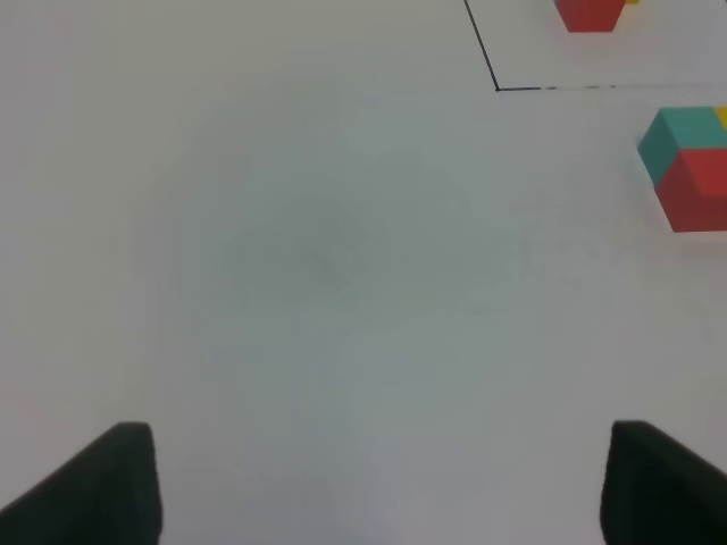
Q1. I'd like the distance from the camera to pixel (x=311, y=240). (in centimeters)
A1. 42 cm

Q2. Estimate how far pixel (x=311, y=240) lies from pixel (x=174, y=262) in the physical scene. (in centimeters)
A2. 8 cm

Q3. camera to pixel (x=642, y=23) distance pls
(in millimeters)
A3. 574 mm

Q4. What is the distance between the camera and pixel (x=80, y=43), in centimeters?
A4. 52 cm

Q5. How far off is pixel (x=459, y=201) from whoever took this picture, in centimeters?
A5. 45 cm

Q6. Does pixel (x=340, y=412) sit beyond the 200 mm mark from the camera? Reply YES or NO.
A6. YES

